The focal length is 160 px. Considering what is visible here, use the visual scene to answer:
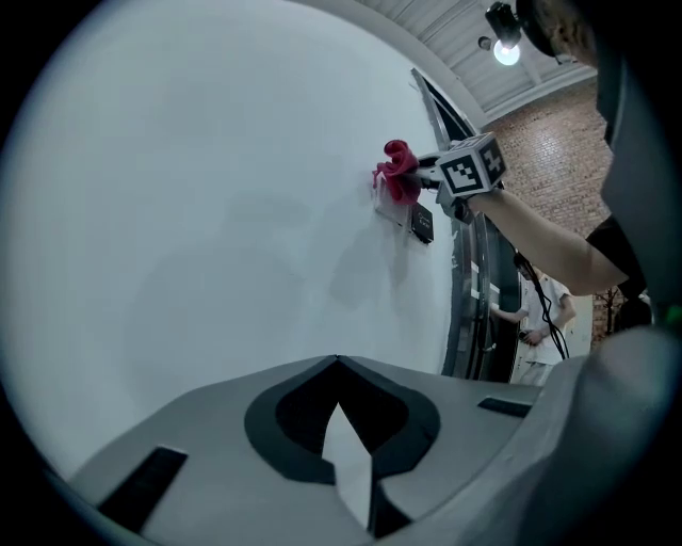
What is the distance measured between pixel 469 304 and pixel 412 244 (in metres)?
0.257

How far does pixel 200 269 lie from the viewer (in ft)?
0.525

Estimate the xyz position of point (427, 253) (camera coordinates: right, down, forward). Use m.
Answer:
(0.213, -0.040, 0.363)

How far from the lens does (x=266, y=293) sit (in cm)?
19.5

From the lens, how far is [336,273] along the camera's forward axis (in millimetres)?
243

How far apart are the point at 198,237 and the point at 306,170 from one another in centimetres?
19.0

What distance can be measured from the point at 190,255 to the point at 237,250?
60 millimetres

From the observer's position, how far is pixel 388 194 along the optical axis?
1.018 ft

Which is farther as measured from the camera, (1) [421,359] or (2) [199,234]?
(1) [421,359]

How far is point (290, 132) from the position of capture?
23.2cm

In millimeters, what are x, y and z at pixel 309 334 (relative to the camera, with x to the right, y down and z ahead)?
(-43, 90, 213)

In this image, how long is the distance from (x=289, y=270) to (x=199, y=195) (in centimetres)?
16.2

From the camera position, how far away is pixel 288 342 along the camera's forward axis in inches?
7.81

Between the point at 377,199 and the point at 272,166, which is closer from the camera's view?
the point at 272,166

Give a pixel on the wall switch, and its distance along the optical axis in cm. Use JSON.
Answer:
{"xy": [388, 209], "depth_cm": 30.5}

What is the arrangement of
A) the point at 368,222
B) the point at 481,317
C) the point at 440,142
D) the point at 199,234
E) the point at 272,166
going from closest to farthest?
the point at 199,234
the point at 272,166
the point at 368,222
the point at 440,142
the point at 481,317

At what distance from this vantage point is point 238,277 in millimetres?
181

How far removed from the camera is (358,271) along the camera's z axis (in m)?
0.263
